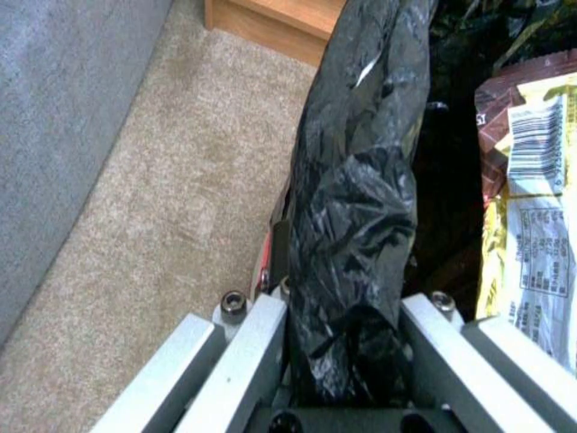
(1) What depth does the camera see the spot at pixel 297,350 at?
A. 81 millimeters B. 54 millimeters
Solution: A
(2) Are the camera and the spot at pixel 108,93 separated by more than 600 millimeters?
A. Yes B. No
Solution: B
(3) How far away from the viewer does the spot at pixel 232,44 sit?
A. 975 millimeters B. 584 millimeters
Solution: B
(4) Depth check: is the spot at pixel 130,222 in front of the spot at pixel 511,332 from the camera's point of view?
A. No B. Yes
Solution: A
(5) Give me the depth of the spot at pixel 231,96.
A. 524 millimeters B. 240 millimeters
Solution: A
